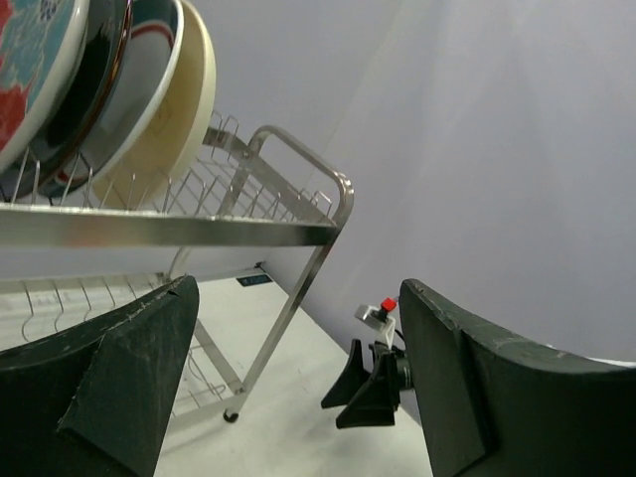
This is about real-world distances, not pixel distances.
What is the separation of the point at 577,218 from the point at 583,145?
4.97 inches

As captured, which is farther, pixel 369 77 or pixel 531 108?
pixel 369 77

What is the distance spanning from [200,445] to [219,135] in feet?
1.48

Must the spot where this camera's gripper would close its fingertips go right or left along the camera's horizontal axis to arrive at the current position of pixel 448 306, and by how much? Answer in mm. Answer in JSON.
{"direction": "right", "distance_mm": 44}

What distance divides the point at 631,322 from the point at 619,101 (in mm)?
369

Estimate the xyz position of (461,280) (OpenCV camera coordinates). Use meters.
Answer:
(0.310, 0.079, 0.798)

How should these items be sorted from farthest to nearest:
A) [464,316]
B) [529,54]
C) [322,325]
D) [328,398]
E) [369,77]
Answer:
[322,325]
[369,77]
[529,54]
[328,398]
[464,316]

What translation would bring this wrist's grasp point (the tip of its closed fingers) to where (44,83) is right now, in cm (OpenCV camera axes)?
(-14.8, -10.8, 7.3)

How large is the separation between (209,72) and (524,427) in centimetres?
32.0

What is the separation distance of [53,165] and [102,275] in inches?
17.08

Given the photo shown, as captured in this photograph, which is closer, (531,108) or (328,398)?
(328,398)

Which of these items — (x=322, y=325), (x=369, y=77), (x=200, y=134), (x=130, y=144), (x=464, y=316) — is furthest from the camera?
(x=322, y=325)

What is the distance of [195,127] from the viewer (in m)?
0.31

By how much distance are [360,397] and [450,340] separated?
483mm

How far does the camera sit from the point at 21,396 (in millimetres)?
61

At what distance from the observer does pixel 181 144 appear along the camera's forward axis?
31.2cm

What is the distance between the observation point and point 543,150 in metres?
0.71

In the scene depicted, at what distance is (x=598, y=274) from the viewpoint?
26.31 inches

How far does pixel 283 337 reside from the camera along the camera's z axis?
2.789 ft

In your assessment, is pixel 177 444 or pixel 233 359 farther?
pixel 233 359

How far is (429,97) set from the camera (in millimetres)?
821

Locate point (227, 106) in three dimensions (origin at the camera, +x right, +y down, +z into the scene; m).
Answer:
(-0.151, -0.245, 0.705)

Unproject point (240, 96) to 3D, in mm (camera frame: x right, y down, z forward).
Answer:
(-127, -267, 714)

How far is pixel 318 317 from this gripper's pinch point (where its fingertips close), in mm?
871

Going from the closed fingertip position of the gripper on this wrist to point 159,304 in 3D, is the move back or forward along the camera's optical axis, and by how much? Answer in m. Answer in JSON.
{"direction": "back", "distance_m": 0.034}

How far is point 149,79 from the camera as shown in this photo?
277 millimetres

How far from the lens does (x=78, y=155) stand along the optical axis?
264 millimetres
